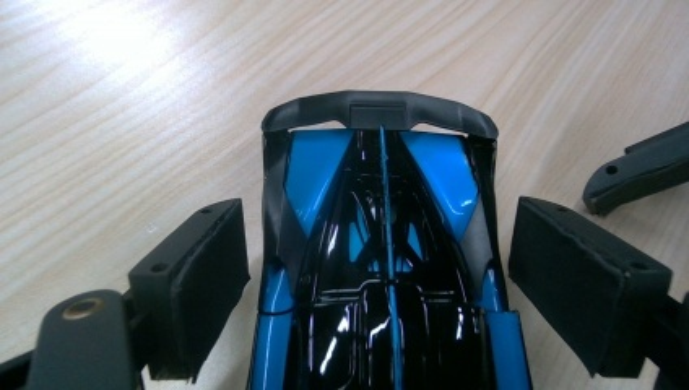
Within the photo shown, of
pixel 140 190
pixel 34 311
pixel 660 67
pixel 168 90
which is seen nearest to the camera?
pixel 34 311

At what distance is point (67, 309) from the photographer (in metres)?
0.058

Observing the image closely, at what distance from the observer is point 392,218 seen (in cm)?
8.2

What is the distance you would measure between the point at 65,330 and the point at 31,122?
126 millimetres

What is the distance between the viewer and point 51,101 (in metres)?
0.143

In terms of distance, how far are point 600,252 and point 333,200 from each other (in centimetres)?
5.3

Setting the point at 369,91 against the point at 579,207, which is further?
the point at 579,207

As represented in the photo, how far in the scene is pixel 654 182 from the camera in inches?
4.36

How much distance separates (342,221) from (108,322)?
0.047 meters

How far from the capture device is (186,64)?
158 millimetres

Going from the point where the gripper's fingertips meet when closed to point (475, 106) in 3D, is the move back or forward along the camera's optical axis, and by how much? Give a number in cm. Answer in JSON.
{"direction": "forward", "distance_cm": 4.1}

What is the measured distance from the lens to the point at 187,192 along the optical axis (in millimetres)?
126

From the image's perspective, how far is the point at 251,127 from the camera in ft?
0.465

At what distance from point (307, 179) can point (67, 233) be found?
0.090 meters

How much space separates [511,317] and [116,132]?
149mm

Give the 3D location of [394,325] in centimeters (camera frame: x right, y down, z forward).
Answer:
(1.0, 2.6, 7.1)

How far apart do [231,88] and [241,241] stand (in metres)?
0.089

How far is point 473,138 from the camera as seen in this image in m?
0.105

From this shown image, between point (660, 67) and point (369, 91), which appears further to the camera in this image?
point (660, 67)

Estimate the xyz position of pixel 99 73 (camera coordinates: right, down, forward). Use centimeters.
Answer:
(-10.7, -5.3, 15.2)

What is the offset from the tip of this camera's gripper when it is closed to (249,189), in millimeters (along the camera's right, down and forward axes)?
(-44, -10, 14)

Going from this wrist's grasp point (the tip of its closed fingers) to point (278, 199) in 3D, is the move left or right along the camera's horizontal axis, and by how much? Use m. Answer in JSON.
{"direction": "left", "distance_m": 0.025}

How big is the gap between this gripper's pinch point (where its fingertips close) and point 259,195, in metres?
0.043

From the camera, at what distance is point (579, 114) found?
0.511ft

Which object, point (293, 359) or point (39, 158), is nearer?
point (293, 359)

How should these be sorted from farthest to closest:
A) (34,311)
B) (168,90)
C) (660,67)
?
(660,67) > (168,90) > (34,311)

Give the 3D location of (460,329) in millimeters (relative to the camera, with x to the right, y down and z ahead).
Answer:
(24, 27, 72)
